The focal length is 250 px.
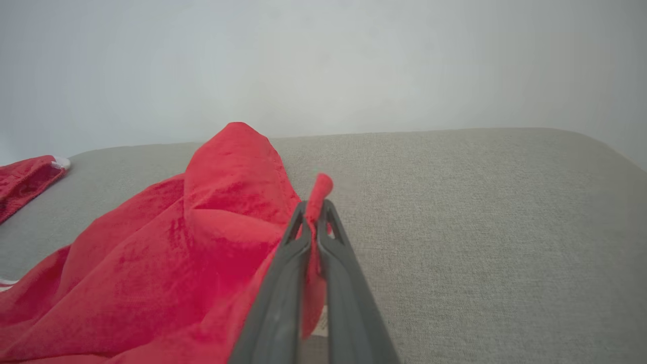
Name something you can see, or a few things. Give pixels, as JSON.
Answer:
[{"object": "red garment", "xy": [202, 253]}]

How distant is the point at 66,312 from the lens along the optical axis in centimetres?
17.7

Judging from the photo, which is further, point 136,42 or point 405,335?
point 136,42

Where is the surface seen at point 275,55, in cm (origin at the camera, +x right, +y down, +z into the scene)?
(-10.8, -31.1, 52.2)

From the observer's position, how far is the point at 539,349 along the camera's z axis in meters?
0.155

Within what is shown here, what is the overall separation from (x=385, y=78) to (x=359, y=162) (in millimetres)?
283

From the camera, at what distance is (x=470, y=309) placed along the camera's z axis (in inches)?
7.00

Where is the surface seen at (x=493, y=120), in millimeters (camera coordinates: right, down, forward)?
(363, -178, 535)

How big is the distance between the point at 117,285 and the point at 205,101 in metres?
0.538

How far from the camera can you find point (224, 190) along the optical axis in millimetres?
228

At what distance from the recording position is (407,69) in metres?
0.503

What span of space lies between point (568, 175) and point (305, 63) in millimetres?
488

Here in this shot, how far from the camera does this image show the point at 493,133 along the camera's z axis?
393 millimetres

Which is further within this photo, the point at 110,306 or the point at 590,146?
the point at 590,146

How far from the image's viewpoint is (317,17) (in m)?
0.472

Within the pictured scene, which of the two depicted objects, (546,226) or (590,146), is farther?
(590,146)

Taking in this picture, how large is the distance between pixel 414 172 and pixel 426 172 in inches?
0.59

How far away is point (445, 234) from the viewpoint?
0.228m
